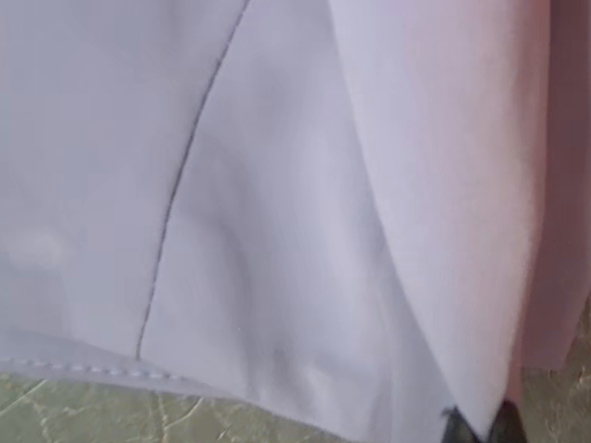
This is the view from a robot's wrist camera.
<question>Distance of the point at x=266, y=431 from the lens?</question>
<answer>20 cm</answer>
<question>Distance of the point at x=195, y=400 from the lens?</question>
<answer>19 cm</answer>
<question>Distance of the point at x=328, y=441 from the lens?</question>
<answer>20 cm</answer>
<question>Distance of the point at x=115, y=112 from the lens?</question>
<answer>15 cm</answer>
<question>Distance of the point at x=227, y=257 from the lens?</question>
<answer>16 cm</answer>
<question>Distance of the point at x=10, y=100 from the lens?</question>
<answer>16 cm</answer>
